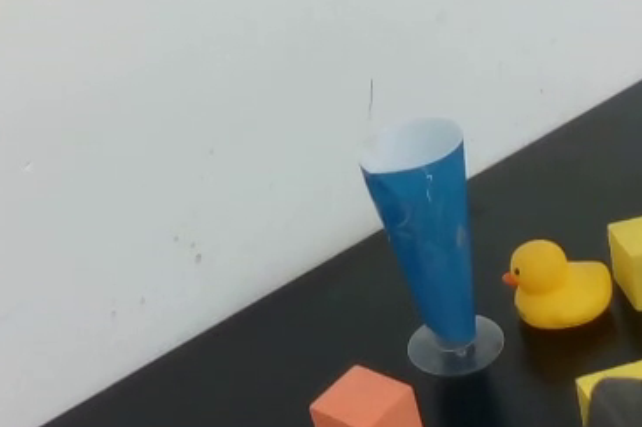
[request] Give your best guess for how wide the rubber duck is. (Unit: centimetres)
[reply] 5.4
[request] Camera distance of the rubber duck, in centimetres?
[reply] 57.9
